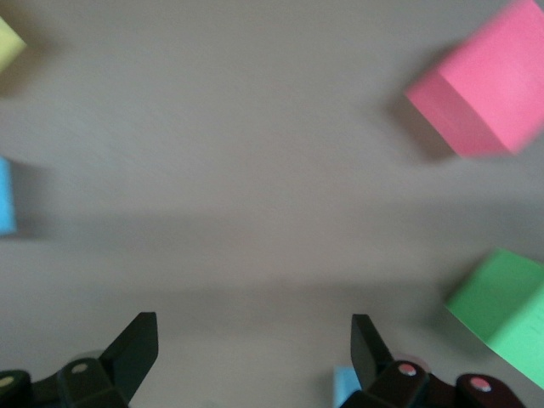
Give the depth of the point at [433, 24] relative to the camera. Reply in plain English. Along the camera's viewing axis, the point at [433, 24] is 23.5 cm out.
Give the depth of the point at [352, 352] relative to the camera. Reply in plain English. Along the camera's viewing axis, the point at [352, 352] is 14.9 cm out.
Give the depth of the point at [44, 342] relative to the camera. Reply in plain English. Along the camera's viewing axis, the point at [44, 342] is 28.1 cm out.
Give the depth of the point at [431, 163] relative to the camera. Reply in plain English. Along the camera's viewing axis, the point at [431, 163] is 24.6 cm out.
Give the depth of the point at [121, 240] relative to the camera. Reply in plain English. Along the camera's viewing axis, the point at [121, 240] is 26.6 cm out.
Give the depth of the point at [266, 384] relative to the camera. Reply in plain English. Along the camera's viewing axis, the point at [266, 384] is 27.2 cm out.
